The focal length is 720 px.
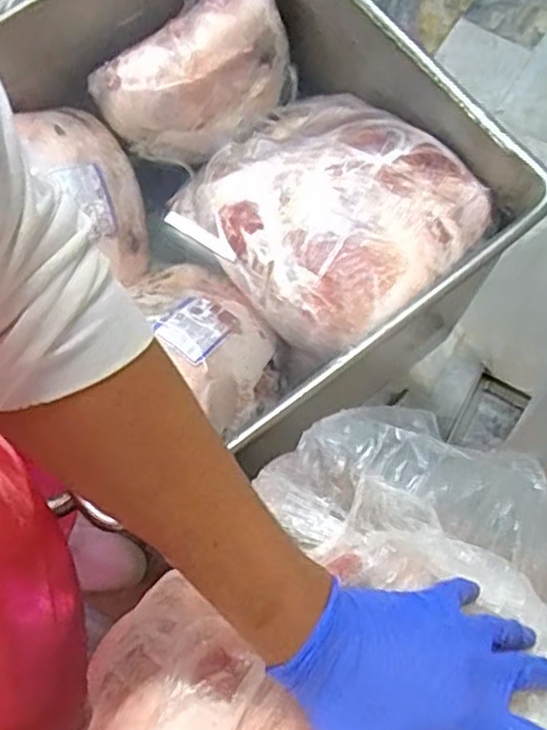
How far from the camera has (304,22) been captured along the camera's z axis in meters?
1.040

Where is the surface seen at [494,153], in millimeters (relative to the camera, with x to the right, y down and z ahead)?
(273, -261, 889)

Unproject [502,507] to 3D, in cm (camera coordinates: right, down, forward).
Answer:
(19.2, 11.9, 59.6)

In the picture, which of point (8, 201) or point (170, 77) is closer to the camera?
point (8, 201)

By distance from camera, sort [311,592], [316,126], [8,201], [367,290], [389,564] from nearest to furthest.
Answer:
[8,201]
[311,592]
[389,564]
[367,290]
[316,126]

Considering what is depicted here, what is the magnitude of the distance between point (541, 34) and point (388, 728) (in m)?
1.737

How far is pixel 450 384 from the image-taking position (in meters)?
1.481

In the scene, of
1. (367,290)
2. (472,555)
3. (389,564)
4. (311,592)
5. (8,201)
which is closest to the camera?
(8,201)

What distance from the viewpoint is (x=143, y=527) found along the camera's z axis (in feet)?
1.214

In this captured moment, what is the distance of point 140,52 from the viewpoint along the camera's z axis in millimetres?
1023

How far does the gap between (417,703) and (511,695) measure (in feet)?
0.237

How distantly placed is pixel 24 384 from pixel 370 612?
230 millimetres

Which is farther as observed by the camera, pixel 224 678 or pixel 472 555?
pixel 472 555

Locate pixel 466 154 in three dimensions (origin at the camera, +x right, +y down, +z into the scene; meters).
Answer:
(0.247, -0.269, 0.920)

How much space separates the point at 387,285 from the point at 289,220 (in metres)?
0.149

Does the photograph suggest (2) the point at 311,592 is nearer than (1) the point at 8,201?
No

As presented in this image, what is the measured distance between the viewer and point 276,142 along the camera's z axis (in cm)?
97.8

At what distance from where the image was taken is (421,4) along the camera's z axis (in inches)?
71.36

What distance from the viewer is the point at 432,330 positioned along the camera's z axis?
1.334 metres

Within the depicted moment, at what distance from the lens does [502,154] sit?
0.872 meters

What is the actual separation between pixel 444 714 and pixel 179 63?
0.908m

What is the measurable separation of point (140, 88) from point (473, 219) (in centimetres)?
49.2

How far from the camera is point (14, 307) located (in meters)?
0.319
